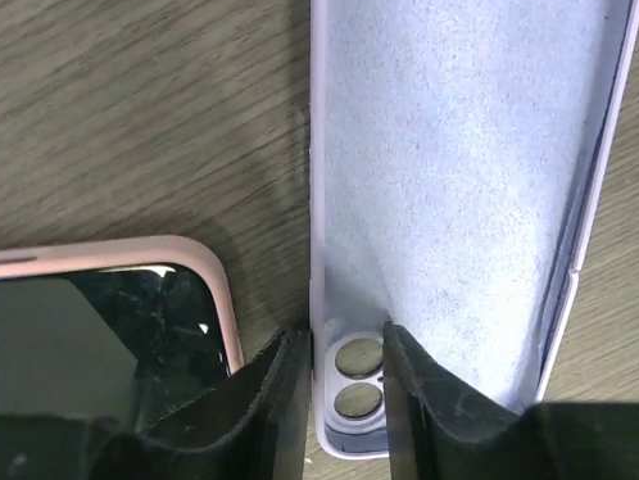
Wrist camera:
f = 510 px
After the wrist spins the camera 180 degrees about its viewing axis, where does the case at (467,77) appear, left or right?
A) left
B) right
A
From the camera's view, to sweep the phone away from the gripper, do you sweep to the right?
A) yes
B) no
B
